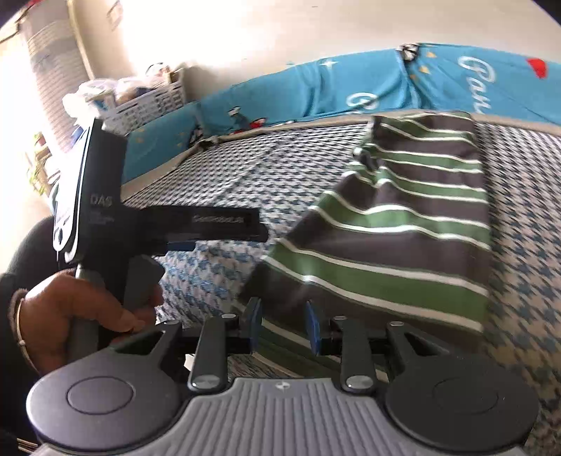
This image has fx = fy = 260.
From where the picture was taken, the garment at (x=403, y=228) is about 21 centimeters away.
Point (x=126, y=110) lies at roughly 68 centimeters from the camera.
The z-distance from the camera to point (x=383, y=63) is 47 centimeters.
The camera is separated from point (x=175, y=346) by 8 centimeters.
The depth of point (x=284, y=288) is 21 centimeters.
Of point (x=384, y=248) and point (x=286, y=38), the one with the larger depth is point (x=286, y=38).
Point (x=252, y=390) sits 5 centimeters from the camera.
The direct distance between the garment at (x=403, y=228) and point (x=384, y=248) works out to 3 centimeters.
